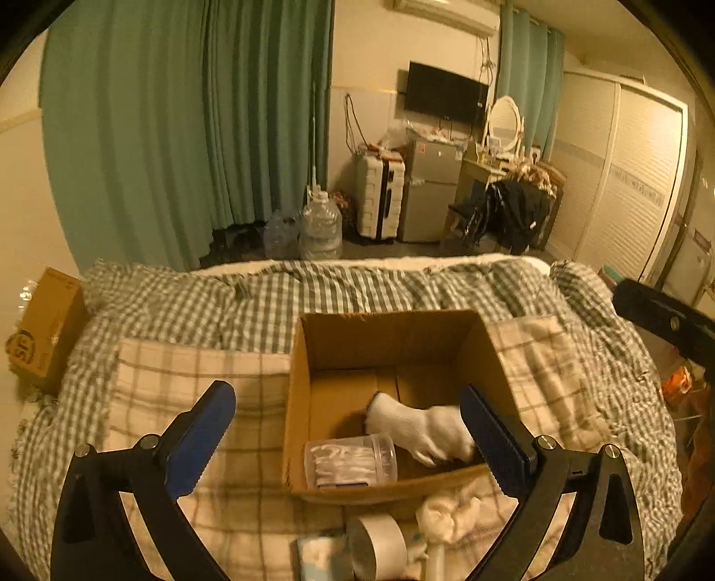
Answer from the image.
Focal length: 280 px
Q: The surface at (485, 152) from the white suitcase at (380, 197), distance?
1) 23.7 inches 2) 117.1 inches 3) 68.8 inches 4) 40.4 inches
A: 4)
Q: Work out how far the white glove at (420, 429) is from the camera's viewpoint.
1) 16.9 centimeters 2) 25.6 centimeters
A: 2)
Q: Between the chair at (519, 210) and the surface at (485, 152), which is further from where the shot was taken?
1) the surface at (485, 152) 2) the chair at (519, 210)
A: 1)
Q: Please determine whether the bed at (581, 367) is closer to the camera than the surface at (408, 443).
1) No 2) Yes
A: 1)
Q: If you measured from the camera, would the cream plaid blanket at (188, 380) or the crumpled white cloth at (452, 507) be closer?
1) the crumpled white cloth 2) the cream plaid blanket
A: 1)
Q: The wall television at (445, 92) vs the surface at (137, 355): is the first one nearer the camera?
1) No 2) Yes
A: 1)
